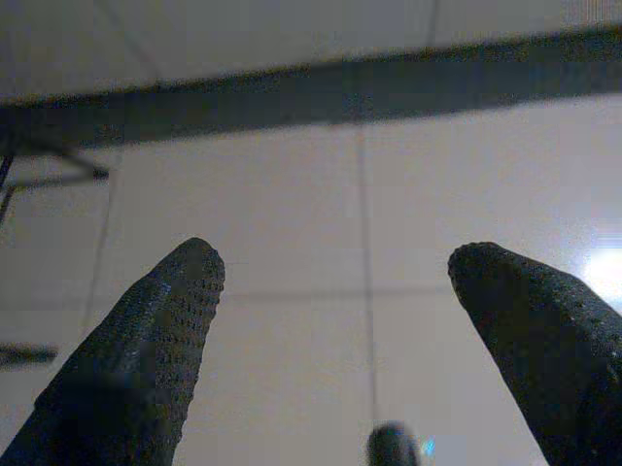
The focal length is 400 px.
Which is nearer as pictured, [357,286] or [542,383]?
[542,383]

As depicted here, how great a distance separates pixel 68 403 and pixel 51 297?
0.952 m

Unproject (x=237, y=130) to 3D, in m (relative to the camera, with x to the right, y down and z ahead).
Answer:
(-0.169, -0.230, 0.878)

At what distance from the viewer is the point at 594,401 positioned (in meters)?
0.058

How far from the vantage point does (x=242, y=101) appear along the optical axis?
2.954 ft

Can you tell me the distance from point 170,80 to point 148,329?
2.979ft

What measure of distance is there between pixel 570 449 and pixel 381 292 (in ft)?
2.091

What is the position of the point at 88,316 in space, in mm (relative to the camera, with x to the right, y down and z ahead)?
(-463, 174, 805)

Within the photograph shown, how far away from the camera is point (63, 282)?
2.768ft

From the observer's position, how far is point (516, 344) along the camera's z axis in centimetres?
7.7

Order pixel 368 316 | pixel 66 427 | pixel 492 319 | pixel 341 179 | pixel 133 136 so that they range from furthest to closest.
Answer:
pixel 133 136 → pixel 341 179 → pixel 368 316 → pixel 492 319 → pixel 66 427

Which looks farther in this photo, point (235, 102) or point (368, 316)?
point (235, 102)

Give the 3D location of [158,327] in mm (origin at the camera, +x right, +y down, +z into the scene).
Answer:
(-26, 16, 66)

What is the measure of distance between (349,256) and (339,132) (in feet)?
0.904

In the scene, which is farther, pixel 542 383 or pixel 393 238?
pixel 393 238

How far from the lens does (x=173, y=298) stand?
0.073 meters

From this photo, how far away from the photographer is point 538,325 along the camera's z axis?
0.070 meters

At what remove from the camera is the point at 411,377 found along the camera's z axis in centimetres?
62.9

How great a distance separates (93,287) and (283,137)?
51.5 centimetres

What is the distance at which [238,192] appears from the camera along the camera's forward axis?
82.9cm

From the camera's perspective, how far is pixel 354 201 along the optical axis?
0.769 m

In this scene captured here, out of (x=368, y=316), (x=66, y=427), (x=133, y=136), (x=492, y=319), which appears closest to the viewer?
(x=66, y=427)

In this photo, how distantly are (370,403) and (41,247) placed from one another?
2.613ft
